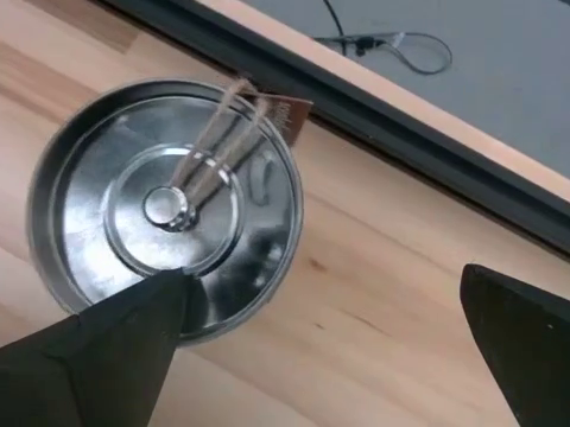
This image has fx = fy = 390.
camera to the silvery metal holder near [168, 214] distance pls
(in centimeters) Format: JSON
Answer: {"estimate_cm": 10.8}
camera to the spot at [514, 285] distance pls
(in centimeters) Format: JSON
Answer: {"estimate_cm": 8.8}
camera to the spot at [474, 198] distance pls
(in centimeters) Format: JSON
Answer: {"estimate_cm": 19.0}
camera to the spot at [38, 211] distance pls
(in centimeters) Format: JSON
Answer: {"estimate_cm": 11.1}
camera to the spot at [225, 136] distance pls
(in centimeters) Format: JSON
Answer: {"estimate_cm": 11.6}
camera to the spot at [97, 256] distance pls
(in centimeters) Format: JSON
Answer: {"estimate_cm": 11.2}
